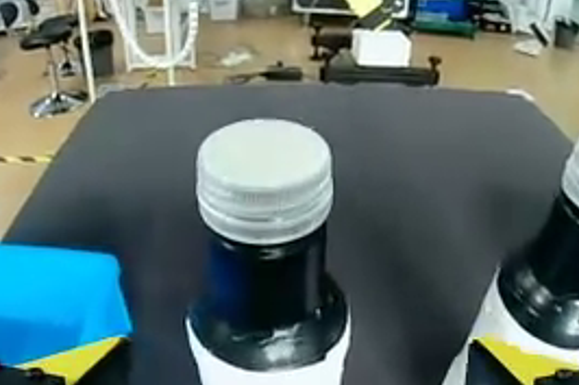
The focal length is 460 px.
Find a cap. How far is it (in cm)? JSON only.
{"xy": [262, 166], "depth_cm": 12.3}
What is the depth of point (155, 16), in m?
2.96
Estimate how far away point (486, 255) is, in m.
0.39
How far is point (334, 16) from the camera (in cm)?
354.4
